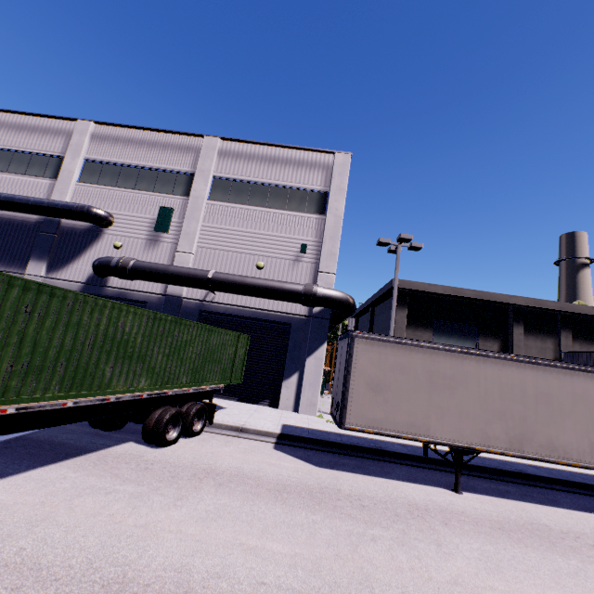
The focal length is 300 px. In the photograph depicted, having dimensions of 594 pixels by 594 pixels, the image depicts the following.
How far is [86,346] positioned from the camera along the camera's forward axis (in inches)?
247

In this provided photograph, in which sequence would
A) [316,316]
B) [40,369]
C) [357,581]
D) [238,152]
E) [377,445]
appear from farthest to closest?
1. [238,152]
2. [316,316]
3. [377,445]
4. [40,369]
5. [357,581]

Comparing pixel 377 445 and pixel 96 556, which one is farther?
pixel 377 445

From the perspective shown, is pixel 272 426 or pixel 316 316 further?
pixel 316 316

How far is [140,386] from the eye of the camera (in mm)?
7770

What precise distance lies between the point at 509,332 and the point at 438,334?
6.03 m

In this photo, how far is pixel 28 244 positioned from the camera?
55.7 ft

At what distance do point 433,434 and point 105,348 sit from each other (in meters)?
8.82

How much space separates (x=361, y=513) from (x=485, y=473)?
21.9 feet

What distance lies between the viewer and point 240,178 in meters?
17.7

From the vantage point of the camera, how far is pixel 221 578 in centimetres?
398

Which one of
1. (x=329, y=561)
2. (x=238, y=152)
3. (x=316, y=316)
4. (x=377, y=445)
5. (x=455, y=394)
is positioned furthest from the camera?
(x=238, y=152)

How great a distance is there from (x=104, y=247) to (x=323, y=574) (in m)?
18.3

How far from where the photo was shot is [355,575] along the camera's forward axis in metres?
4.42

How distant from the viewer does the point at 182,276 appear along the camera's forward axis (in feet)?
49.0

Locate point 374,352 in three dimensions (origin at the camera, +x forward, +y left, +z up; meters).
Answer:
(8.89, -2.32, -1.65)

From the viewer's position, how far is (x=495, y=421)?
848 cm

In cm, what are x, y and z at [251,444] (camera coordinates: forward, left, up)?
(980, 152, -485)

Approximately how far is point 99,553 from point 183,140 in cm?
1975

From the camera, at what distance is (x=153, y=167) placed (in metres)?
17.9

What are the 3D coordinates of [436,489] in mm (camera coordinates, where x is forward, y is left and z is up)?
(8320, -3913, -5395)

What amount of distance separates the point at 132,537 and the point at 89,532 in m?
0.64

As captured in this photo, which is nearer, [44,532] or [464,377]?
[44,532]
